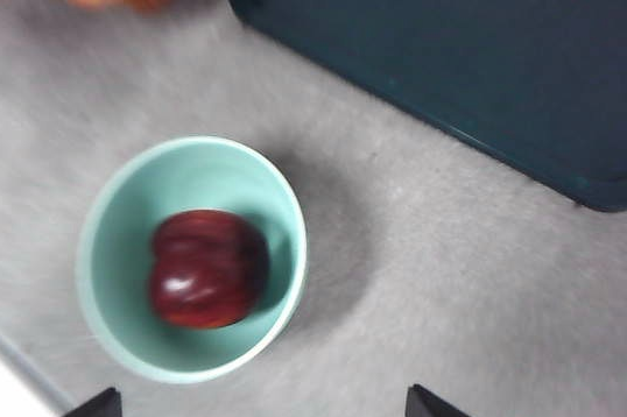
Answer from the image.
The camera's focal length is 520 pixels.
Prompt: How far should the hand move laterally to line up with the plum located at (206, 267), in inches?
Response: Left 1.1in

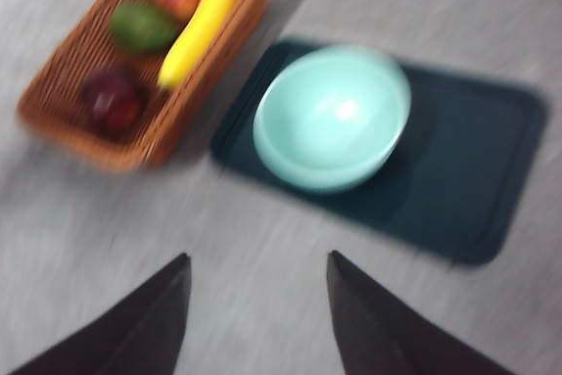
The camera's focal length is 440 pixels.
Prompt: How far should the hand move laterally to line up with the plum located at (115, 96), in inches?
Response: Left 5.6in

